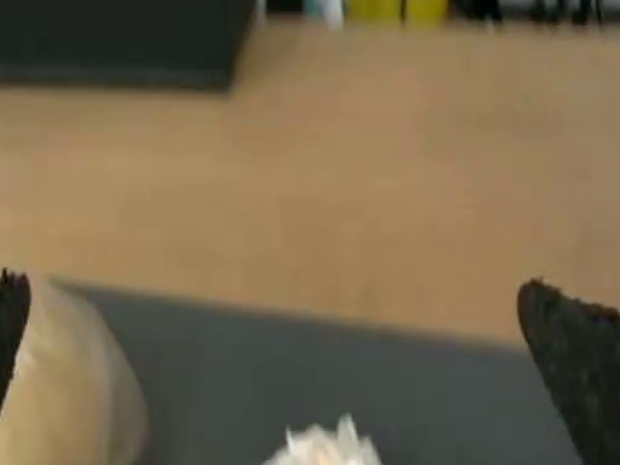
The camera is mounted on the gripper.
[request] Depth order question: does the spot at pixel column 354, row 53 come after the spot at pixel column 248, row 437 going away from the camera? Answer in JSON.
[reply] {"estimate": true}
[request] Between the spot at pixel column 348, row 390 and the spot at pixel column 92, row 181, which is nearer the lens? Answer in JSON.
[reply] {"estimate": "spot at pixel column 348, row 390"}
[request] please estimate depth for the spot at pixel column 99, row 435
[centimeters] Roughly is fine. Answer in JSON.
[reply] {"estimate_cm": 19}
